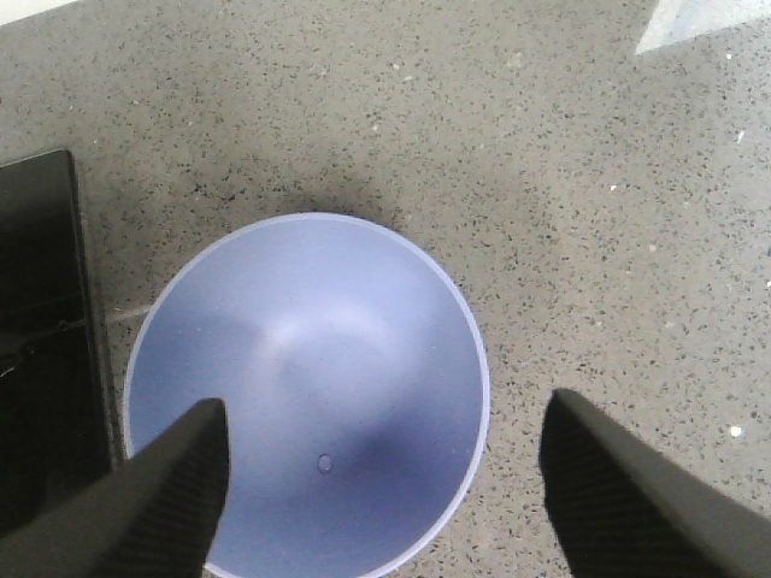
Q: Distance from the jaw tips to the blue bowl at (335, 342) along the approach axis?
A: 17.7 cm
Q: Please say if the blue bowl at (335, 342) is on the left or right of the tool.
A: left
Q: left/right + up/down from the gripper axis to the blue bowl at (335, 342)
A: left 2.7 cm, then down 6.9 cm
